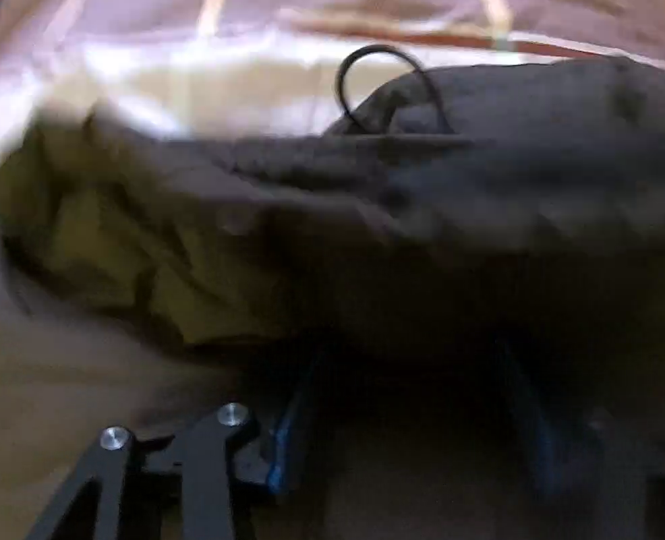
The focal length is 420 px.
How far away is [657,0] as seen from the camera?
216mm

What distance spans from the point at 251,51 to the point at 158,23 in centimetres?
10.6

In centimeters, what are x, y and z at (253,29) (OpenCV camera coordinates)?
(-6.2, -16.3, 25.0)

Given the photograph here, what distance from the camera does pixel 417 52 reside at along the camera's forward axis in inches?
9.03

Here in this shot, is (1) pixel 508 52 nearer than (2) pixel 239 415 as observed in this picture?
No

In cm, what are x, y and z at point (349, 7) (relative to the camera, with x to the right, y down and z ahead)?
(0.4, -17.8, 24.3)

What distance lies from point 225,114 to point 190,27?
106mm

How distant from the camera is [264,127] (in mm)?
220

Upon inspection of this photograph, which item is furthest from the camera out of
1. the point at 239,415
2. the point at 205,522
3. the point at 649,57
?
the point at 649,57

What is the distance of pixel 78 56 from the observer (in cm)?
27.7

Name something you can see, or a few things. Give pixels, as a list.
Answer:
- large dark brown padded coat (410, 207)

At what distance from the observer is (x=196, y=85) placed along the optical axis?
0.775ft

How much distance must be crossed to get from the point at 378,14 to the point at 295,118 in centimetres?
10.2

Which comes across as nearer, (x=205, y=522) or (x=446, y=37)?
(x=205, y=522)

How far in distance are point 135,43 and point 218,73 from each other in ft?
0.345

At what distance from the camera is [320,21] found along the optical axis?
243 millimetres

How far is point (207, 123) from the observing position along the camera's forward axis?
0.226 metres

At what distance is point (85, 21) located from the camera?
29.1cm
